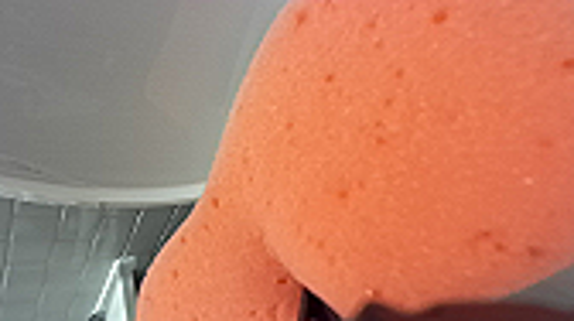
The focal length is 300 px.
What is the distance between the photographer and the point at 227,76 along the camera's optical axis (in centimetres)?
28.6

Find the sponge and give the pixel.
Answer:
(411, 155)

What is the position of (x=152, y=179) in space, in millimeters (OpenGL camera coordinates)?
(-133, -17, -313)

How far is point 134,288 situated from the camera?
740 mm

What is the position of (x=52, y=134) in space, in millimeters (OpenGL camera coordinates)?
(-196, 25, -257)

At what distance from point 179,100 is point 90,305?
848 mm

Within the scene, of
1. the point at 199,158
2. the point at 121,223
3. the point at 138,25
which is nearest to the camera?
the point at 138,25

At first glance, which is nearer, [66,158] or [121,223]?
[66,158]

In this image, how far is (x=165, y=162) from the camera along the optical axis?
1.012 ft

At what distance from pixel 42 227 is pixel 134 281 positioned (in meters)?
0.255

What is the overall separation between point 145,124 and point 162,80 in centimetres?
4.7

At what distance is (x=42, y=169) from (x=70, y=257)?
573 mm

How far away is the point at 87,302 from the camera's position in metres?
0.828

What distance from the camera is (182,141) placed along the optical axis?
30.4 cm

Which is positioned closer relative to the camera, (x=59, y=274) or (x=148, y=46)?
(x=148, y=46)

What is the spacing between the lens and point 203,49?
0.267 meters

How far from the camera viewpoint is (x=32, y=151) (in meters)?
0.258

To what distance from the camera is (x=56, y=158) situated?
0.268 metres
